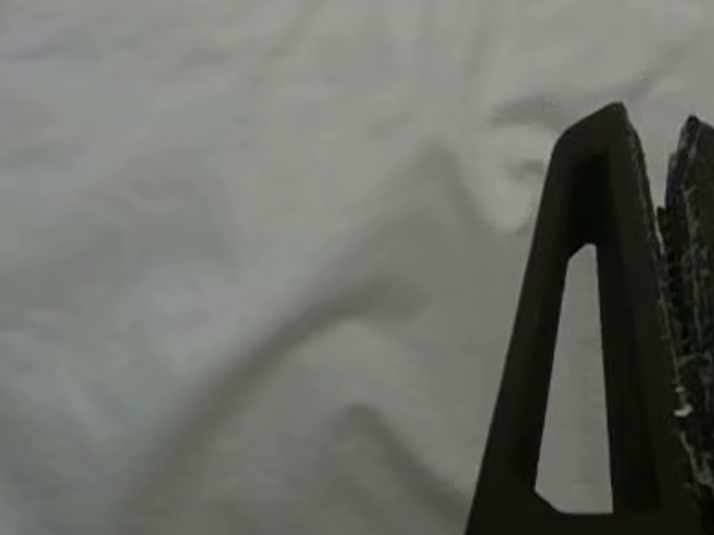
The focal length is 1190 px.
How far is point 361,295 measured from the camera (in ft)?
1.59

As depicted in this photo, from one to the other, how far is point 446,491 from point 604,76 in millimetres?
189

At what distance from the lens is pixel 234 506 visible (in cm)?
52.7

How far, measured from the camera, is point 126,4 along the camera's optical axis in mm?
515

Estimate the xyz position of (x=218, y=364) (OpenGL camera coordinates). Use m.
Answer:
(-0.053, -0.038, -0.497)

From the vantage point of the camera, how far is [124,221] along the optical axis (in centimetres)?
50.7

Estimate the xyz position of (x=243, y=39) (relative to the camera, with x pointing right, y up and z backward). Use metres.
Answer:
(-0.045, 0.094, -0.501)

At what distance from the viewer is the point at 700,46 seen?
1.463 feet

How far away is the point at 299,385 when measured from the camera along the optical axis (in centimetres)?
49.8

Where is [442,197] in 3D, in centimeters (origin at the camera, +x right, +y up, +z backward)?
(3.4, 2.8, -47.0)

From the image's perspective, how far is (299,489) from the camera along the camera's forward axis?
52.0 centimetres

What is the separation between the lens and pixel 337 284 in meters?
0.48

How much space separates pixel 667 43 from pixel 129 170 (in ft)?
0.73

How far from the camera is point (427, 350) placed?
49.0 centimetres
